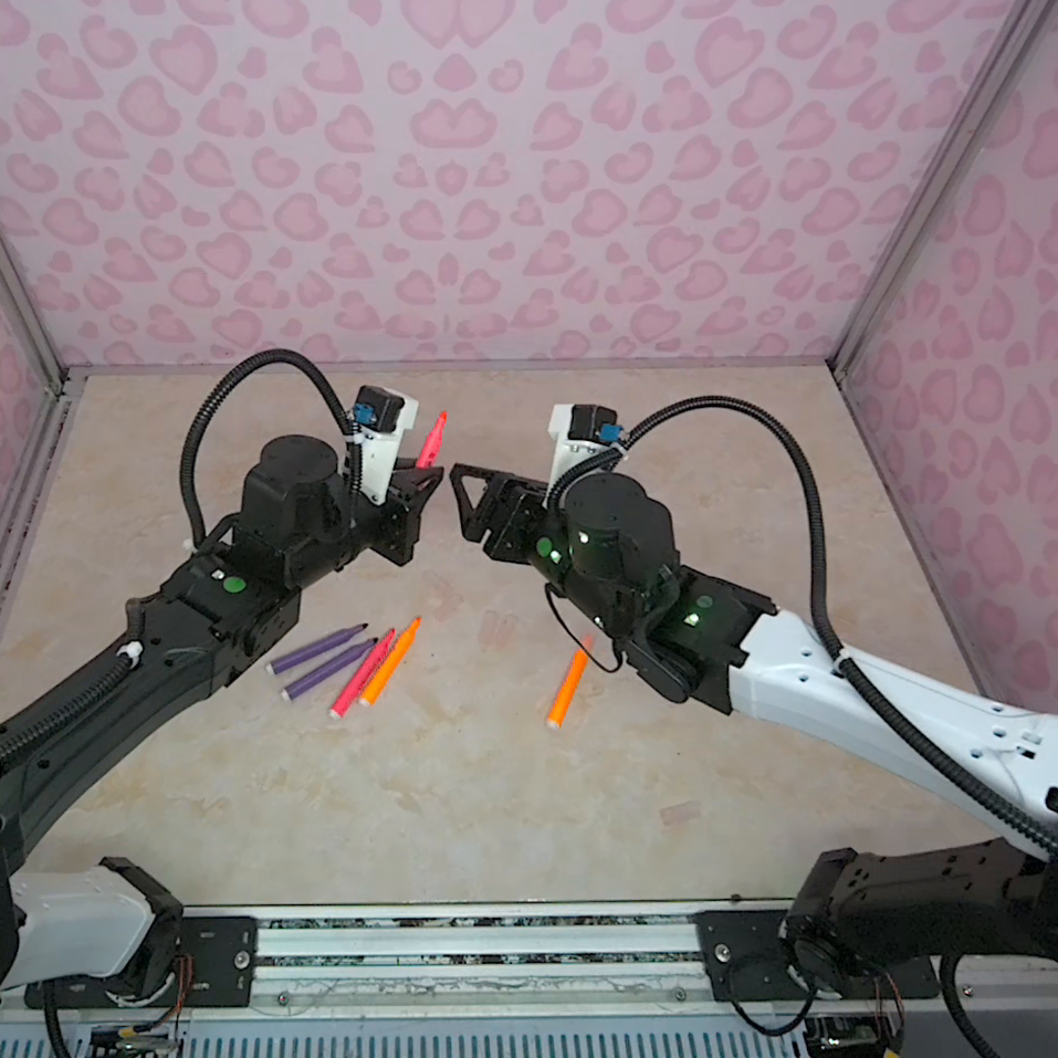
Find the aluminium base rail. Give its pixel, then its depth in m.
(595, 940), 0.768 m
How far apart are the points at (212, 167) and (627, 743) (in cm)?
82.3
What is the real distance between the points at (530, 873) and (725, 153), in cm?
84.4
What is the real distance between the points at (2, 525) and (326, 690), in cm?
52.4
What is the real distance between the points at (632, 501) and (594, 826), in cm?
43.3
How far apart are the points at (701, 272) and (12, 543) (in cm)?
99.4
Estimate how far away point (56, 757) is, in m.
0.456
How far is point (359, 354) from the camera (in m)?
1.249
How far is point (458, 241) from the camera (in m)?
1.107
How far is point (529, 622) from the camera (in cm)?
96.9
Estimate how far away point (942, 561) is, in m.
1.068
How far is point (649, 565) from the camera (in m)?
0.564
